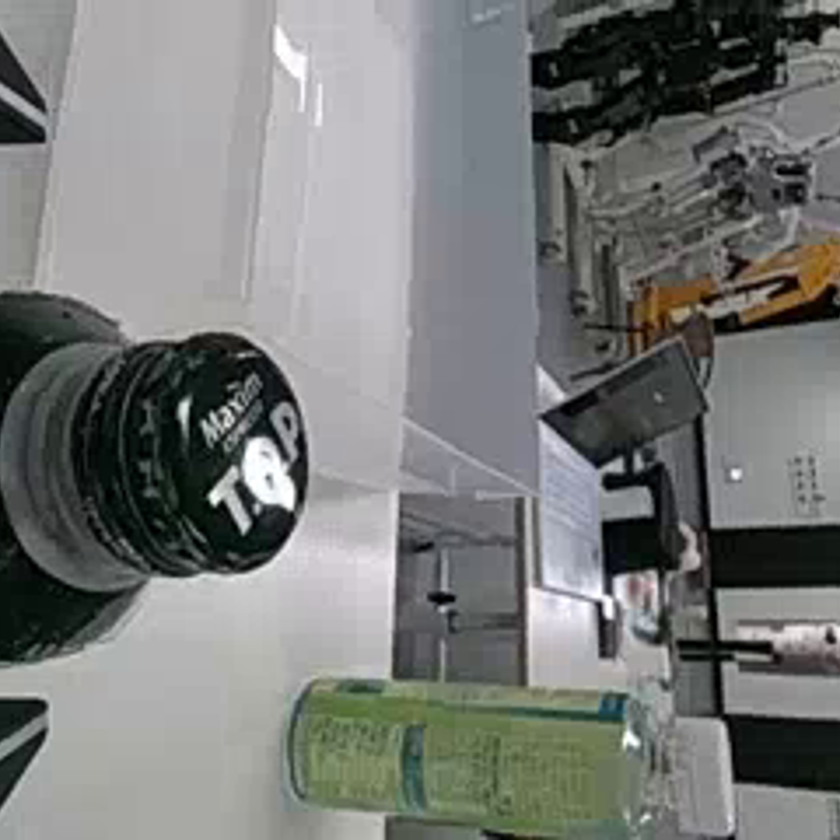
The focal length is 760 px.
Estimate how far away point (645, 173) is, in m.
4.671
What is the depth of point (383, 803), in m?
0.315
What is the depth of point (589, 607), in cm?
128.3
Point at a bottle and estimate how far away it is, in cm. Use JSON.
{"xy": [33, 463], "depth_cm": 11.1}
